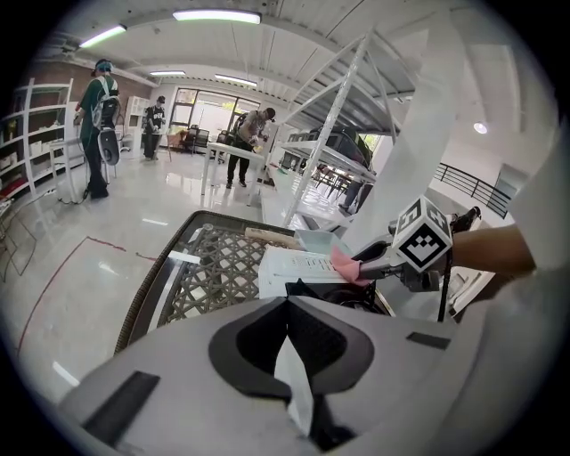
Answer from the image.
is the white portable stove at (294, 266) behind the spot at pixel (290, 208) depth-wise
nope

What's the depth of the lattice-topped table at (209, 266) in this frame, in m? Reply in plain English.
Seen from the camera, the lattice-topped table at (209, 266) lies at a depth of 0.275 m.

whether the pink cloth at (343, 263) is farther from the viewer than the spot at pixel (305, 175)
nope

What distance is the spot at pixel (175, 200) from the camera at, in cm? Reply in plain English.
The camera is separated from the spot at pixel (175, 200) by 145.5 cm.

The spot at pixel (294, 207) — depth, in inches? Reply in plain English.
Relative to the camera, the spot at pixel (294, 207) sits at a depth of 30.6 in.

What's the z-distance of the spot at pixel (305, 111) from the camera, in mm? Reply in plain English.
The spot at pixel (305, 111) lies at roughly 1129 mm from the camera.

